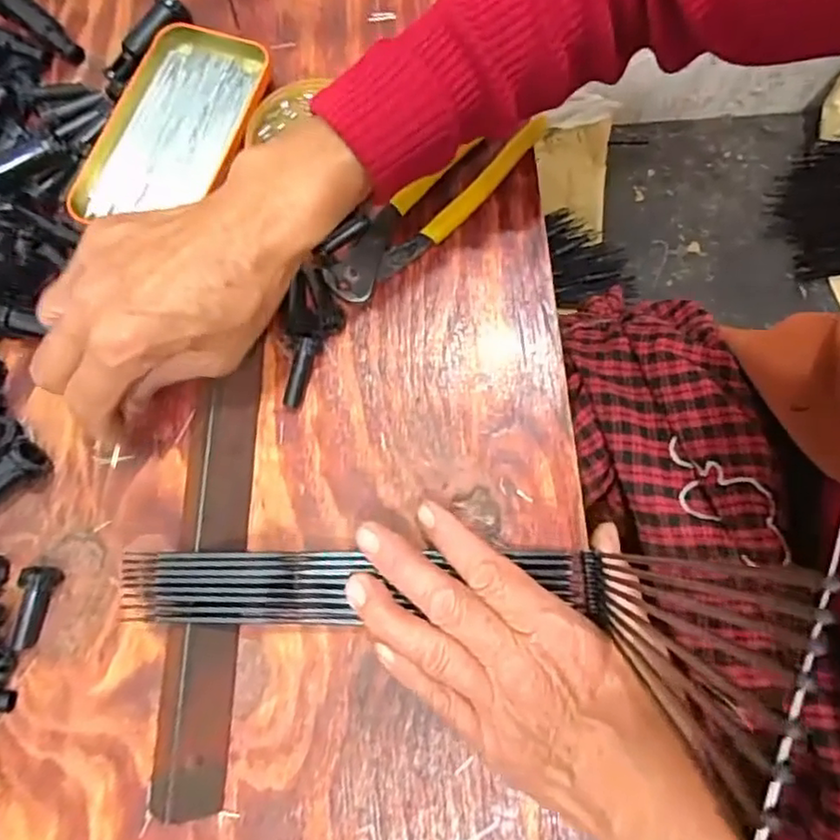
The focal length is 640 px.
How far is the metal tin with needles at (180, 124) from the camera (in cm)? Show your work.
Edge pixels: (197, 25), (85, 224)
Real span ≈ 13.8 cm
Span in the image = √((197 − 85)² + (224 − 25)²) = 228 px
Distance from the camera = focal length × real span ÷ span in the image = 640 × 13.8 ÷ 228 = 38.7 cm
